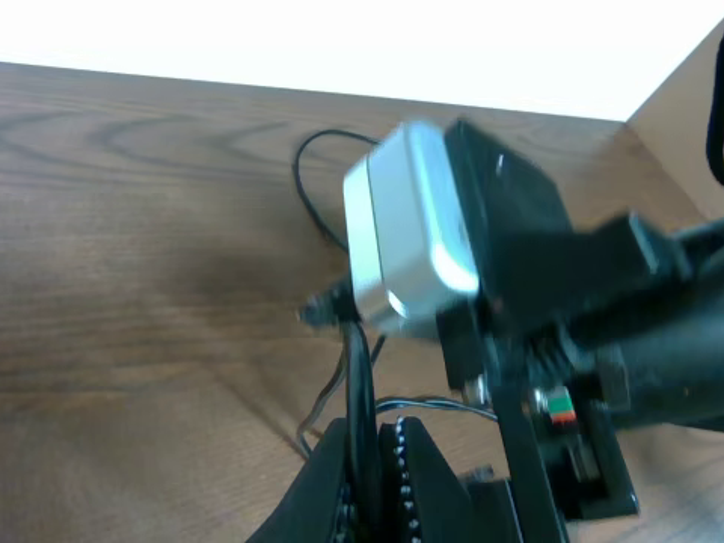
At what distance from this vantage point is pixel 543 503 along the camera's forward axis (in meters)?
0.12

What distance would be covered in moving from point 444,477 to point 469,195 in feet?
0.17

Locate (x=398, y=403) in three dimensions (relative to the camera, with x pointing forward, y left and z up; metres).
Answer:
(0.423, -0.032, -0.114)

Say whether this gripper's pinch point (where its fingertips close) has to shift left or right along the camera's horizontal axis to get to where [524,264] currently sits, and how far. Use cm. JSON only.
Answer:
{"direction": "right", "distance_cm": 2.7}

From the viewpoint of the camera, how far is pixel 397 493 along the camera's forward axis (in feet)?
0.25

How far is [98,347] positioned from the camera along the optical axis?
355mm

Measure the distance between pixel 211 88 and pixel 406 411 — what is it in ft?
1.38

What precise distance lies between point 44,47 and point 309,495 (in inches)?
22.21

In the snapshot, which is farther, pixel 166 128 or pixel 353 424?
pixel 166 128

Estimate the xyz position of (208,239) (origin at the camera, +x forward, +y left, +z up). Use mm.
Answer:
(446, 138, 29)

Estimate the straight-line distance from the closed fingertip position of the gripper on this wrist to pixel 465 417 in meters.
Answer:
0.37

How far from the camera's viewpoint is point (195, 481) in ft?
1.08

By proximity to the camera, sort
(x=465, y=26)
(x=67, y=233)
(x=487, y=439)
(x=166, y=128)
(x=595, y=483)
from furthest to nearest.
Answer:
(x=465, y=26)
(x=166, y=128)
(x=487, y=439)
(x=67, y=233)
(x=595, y=483)

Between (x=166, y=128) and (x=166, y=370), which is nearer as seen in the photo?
(x=166, y=370)

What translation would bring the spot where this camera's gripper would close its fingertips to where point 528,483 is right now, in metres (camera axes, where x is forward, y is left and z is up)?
(0.026, -0.040, -0.019)

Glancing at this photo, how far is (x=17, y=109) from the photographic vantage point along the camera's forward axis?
44.7cm

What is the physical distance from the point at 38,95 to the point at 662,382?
1.789ft

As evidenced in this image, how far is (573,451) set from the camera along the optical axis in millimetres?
123

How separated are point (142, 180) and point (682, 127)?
3.256 ft

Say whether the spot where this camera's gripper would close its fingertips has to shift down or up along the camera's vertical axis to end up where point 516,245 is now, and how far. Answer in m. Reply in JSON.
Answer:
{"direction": "up", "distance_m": 0.039}

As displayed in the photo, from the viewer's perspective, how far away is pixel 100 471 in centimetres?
31.2

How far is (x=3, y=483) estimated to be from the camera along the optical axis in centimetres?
29.0

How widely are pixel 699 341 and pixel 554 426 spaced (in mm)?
45

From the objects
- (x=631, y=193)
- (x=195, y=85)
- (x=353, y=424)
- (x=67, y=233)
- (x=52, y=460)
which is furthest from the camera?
(x=631, y=193)

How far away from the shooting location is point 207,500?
32.6 centimetres

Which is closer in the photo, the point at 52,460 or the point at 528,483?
the point at 528,483

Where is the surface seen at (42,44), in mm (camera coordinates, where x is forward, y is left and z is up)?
(473, 305, 217)
